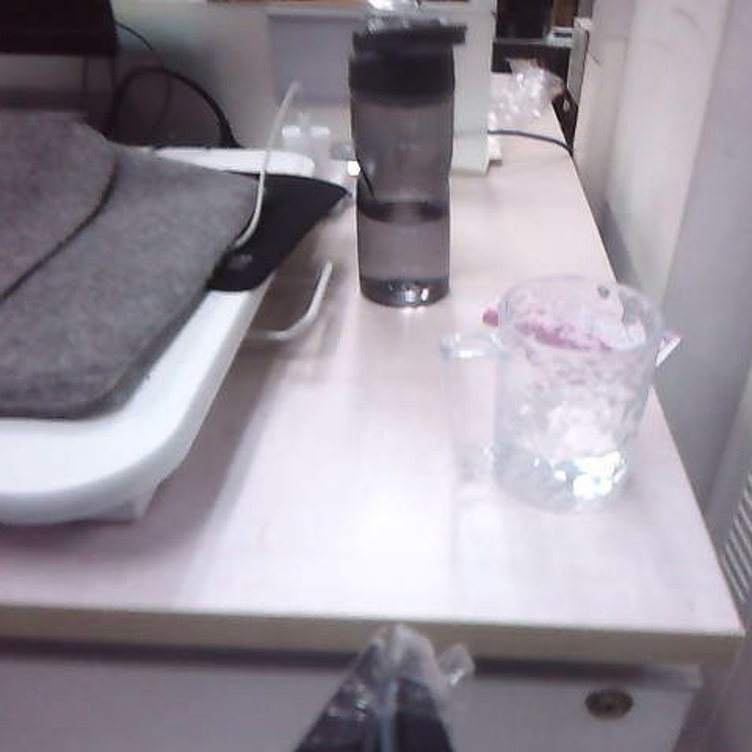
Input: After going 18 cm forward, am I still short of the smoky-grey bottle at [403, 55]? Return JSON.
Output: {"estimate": true}
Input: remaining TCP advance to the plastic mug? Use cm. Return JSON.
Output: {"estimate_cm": 20.8}
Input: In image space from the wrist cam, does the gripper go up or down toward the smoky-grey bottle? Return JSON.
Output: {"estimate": "up"}
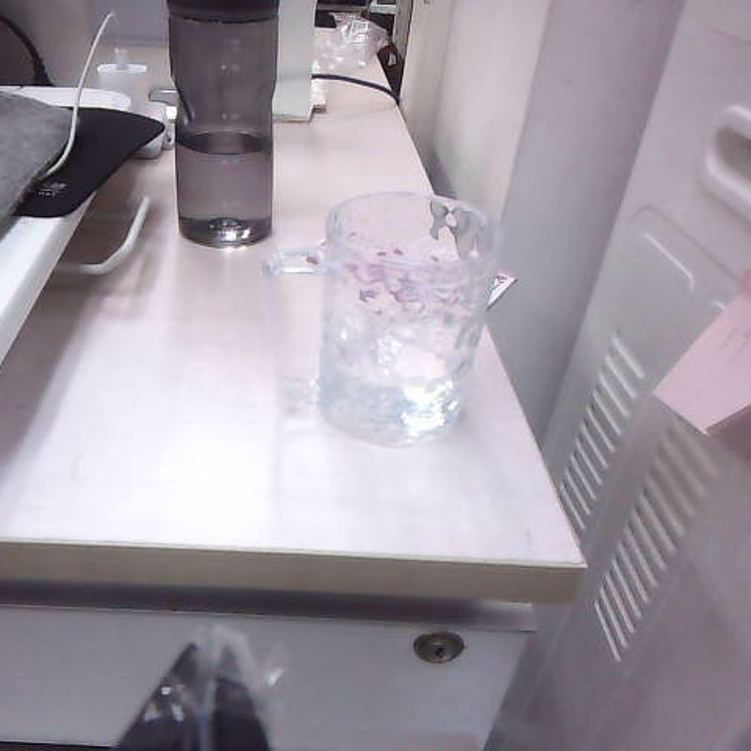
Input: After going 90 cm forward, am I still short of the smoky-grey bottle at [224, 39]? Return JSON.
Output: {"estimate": false}
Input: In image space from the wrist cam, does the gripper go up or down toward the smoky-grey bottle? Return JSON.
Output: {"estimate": "up"}
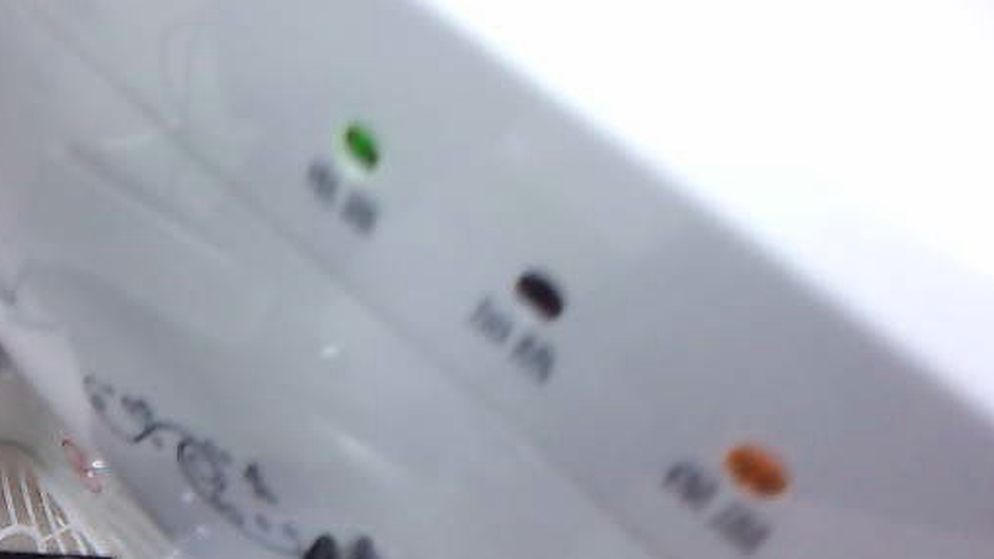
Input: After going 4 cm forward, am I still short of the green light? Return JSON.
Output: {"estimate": false}
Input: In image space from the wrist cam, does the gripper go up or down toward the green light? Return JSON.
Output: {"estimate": "up"}
